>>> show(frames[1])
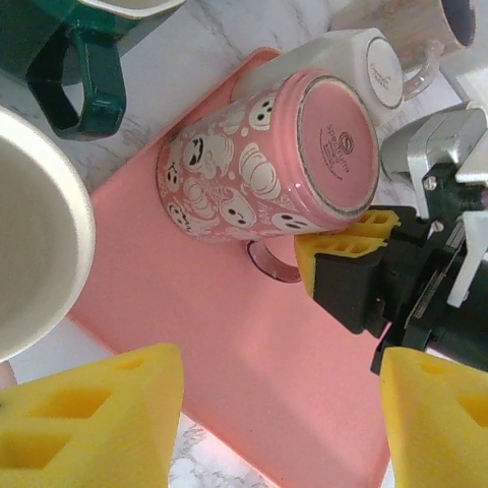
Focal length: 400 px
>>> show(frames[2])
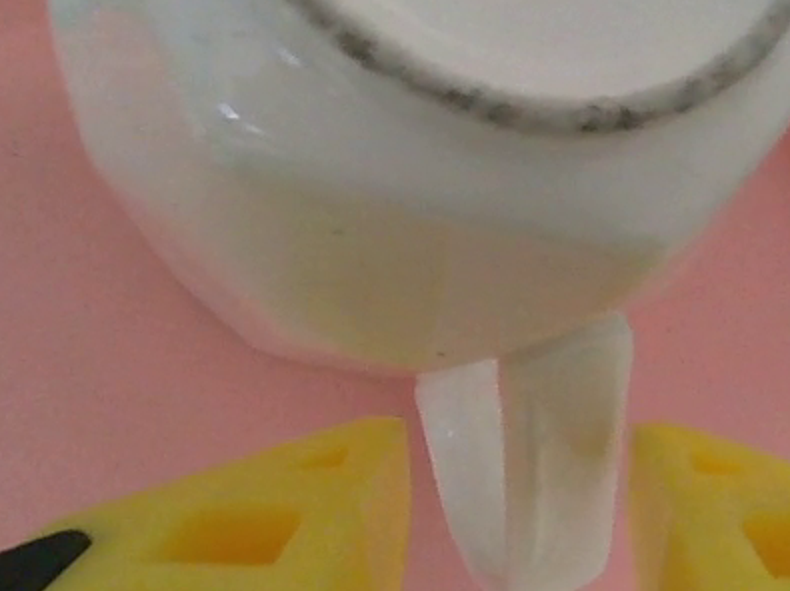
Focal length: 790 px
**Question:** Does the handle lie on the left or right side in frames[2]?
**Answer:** right

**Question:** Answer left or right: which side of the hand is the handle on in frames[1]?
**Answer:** left

